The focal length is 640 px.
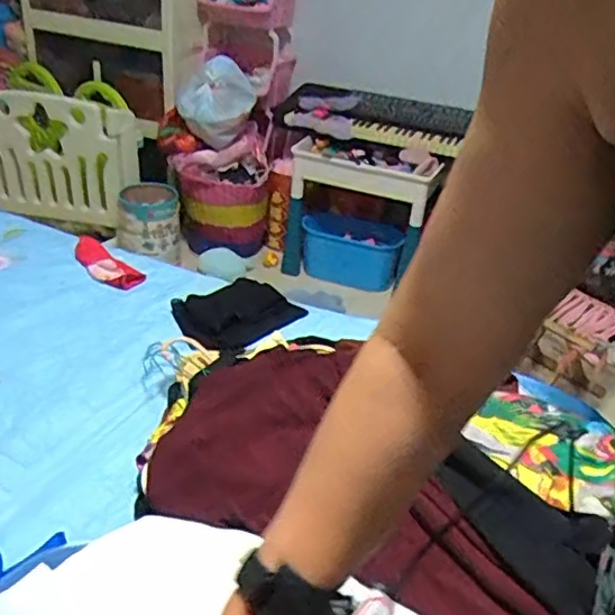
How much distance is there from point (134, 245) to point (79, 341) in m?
1.267

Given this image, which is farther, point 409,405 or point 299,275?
point 299,275

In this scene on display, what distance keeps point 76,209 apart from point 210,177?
1.932ft

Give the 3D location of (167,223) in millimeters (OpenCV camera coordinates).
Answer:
(-519, -311, 2385)

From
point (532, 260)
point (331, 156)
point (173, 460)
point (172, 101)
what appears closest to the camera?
point (532, 260)

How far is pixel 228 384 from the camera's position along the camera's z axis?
3.164ft

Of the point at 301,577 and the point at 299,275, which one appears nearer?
the point at 301,577

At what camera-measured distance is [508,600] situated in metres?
0.710

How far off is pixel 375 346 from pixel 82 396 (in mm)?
754

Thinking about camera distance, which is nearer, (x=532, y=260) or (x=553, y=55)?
(x=553, y=55)

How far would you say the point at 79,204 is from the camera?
2573mm

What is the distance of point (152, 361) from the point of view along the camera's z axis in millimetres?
1091

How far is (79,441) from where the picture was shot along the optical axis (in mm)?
948

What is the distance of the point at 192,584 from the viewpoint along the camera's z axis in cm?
63.4

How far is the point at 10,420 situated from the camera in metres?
0.968

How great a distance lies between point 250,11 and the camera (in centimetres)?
255.9

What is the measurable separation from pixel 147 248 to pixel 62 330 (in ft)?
4.101

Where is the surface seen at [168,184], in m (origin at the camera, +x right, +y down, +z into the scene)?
(-0.547, -0.485, 2.535)

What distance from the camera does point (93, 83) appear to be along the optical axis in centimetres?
267.2

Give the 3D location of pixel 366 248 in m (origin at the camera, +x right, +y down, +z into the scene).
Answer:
(0.227, -0.227, 2.472)

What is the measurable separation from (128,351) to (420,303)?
845 millimetres

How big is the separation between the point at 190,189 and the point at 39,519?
1825 mm

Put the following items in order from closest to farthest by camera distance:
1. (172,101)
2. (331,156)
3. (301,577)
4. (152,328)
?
(301,577)
(152,328)
(331,156)
(172,101)
